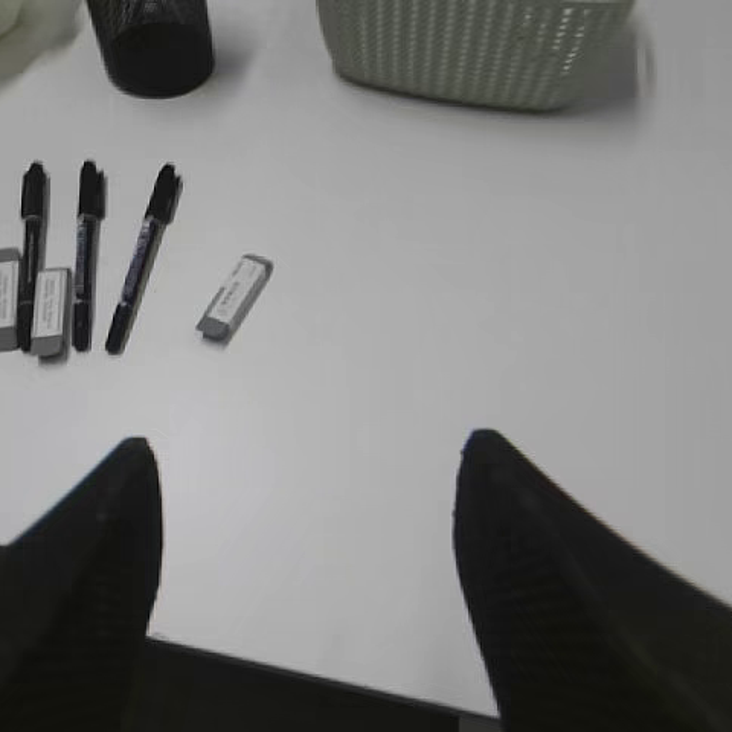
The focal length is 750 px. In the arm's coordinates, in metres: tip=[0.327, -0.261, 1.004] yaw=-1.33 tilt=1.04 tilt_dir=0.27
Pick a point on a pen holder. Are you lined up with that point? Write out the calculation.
Pen holder: pixel (154, 41)
Going straight down, the gripper lands at: (329, 712)
Error right in the image ≈ -0.098 m
Error up in the image ≈ 0.379 m
Image right, in the arm's axes = (cos(yaw), sin(yaw)) = (cos(-1.33), sin(-1.33)) = (0.238, -0.971)
Image up, in the arm's axes = (-sin(yaw), cos(yaw)) = (0.971, 0.238)
Move = error right * image right + error up * image up = -0.098 * (0.238, -0.971) + 0.379 * (0.971, 0.238) = (0.345, 0.185) m
New position = tip + move = (0.327, -0.261) + (0.345, 0.185) = (0.672, -0.076) m
Length of the move = sqrt(0.345^2 + 0.185^2) = 0.391 m
Lined up (within 0.02 m)? 0.391 >= 0.02, so no
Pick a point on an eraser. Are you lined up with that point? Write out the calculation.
Eraser: pixel (5, 266)
Going straight down, the gripper lands at: (329, 712)
Error right in the image ≈ -0.173 m
Error up in the image ≈ 0.227 m
Image right, in the arm's axes = (cos(yaw), sin(yaw)) = (cos(-1.33), sin(-1.33)) = (0.238, -0.971)
Image up, in the arm's axes = (-sin(yaw), cos(yaw)) = (0.971, 0.238)
Move = error right * image right + error up * image up = -0.173 * (0.238, -0.971) + 0.227 * (0.971, 0.238) = (0.179, 0.222) m
New position = tip + move = (0.327, -0.261) + (0.179, 0.222) = (0.506, -0.039) m
Length of the move = sqrt(0.179^2 + 0.222^2) = 0.285 m
Lined up (within 0.02 m)? 0.285 >= 0.02, so no
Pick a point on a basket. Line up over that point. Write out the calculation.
Basket: pixel (514, 54)
Going straight down, the gripper lands at: (329, 712)
Error right in the image ≈ 0.123 m
Error up in the image ≈ 0.350 m
Image right, in the arm's axes = (cos(yaw), sin(yaw)) = (cos(-1.33), sin(-1.33)) = (0.238, -0.971)
Image up, in the arm's axes = (-sin(yaw), cos(yaw)) = (0.971, 0.238)
Move = error right * image right + error up * image up = 0.123 * (0.238, -0.971) + 0.350 * (0.971, 0.238) = (0.369, -0.036) m
New position = tip + move = (0.327, -0.261) + (0.369, -0.036) = (0.696, -0.297) m
Length of the move = sqrt(0.369^2 + (-0.036)^2) = 0.371 m
Lined up before moving (within 0.02 m)? 0.371 >= 0.02, so no
